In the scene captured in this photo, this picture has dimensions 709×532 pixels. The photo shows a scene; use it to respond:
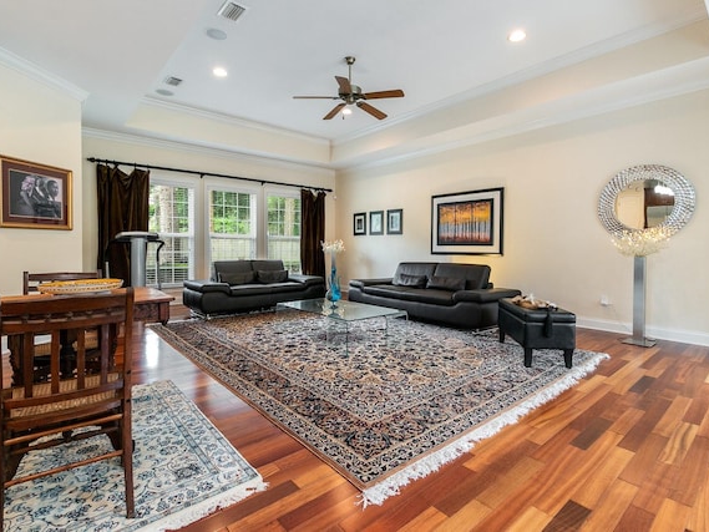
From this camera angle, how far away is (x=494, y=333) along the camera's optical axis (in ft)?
15.0

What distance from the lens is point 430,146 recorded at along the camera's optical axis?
6.51 m

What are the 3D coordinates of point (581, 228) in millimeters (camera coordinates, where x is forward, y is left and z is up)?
(4845, -3001, 493)

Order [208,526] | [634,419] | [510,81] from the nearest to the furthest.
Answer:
[208,526], [634,419], [510,81]

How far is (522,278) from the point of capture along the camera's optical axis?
5.51m

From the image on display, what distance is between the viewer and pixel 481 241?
599 cm

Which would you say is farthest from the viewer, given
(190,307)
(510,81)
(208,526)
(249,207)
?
(249,207)

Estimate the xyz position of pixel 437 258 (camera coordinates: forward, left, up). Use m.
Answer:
(6.70, -1.51, 0.13)

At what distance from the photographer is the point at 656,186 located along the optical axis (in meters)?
4.23

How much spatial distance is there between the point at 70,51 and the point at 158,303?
3006 millimetres

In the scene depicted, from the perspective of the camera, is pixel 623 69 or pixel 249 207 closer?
pixel 623 69

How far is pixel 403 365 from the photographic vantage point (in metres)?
3.30

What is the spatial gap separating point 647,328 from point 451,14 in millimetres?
4121

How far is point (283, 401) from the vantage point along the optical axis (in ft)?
8.53

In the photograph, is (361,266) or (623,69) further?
(361,266)

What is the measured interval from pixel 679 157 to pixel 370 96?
352 centimetres

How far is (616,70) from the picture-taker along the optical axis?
3868 millimetres

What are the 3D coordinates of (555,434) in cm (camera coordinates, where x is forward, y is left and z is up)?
(214, -117, -98)

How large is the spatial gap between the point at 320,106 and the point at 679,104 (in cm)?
453

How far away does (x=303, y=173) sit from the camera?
8205mm

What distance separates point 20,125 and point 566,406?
5.46 metres

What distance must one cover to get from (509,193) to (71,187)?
18.7 feet

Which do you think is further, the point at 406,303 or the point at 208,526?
the point at 406,303
